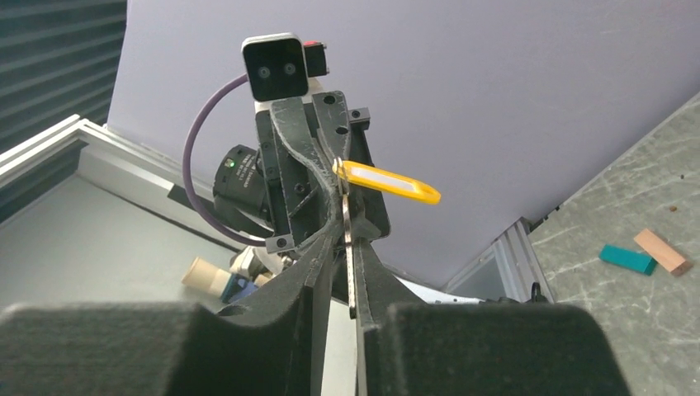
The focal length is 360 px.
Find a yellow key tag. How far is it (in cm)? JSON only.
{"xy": [368, 176], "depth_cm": 15.1}
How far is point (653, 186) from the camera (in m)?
0.558
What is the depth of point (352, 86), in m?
0.655
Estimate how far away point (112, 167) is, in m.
3.084
